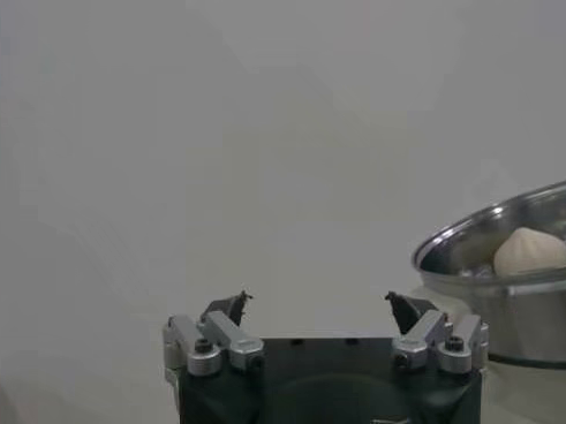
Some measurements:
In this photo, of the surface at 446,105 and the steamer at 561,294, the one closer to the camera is the steamer at 561,294.
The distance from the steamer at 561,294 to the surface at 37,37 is 738 mm.
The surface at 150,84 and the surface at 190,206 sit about 200 mm from each other.
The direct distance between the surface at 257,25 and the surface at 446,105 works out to 327 mm.
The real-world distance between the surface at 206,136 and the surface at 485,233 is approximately 426 mm.
